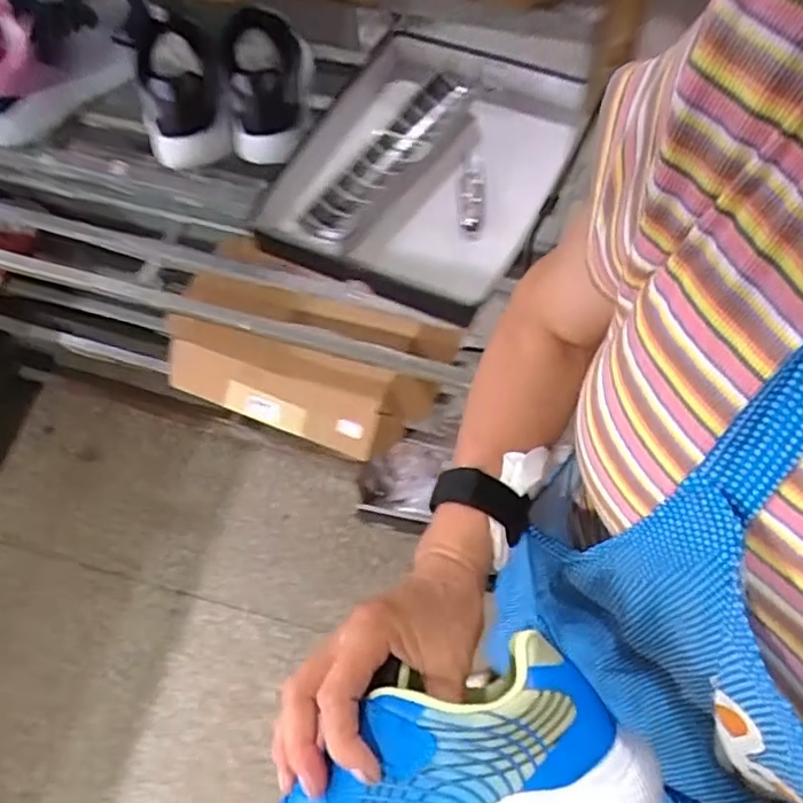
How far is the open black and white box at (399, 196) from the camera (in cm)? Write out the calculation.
Endpoints: (505, 54), (388, 300)
Actual size: about 27.6 cm
Apparent size = sqrt((505 - 388)^2 + (300 - 54)^2) = 272 px
Focal length: about 660 px
Depth = focal length * actual size / apparent size = 660 * 27.6 / 272 = 67.0 cm
